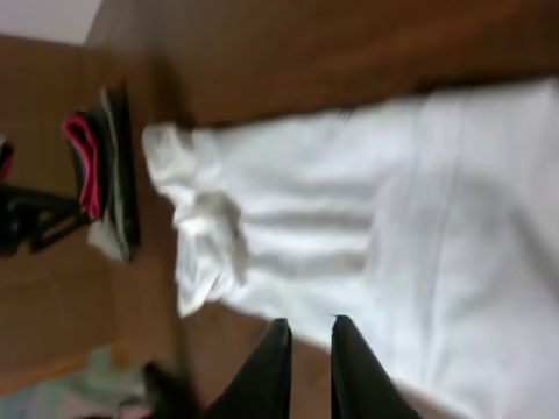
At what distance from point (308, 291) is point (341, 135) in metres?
0.12

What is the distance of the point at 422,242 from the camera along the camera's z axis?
20.1 centimetres

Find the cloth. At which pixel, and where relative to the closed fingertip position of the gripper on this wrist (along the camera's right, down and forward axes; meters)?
(467, 234), offset (0.085, -0.022, 0.084)

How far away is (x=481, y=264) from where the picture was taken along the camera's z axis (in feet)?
0.57

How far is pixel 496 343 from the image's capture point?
0.17 meters

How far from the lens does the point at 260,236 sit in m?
0.33

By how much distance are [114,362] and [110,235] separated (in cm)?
53.5

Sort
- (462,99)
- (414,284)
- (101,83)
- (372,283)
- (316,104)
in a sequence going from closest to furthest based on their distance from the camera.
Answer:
1. (462,99)
2. (414,284)
3. (372,283)
4. (316,104)
5. (101,83)

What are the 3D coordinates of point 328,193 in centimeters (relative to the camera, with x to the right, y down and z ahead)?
(3.5, -1.1, 26.0)

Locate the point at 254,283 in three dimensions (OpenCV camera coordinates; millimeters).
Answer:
(-21, 66, 342)

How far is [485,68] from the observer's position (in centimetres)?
16.7

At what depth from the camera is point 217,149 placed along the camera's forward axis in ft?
1.19

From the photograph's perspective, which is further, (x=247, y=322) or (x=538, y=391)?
(x=247, y=322)

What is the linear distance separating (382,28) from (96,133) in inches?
24.80

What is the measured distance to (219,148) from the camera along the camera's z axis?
0.36 m

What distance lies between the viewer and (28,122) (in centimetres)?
97.1

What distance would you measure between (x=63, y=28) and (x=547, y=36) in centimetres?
107.2

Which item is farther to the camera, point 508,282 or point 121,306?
point 121,306
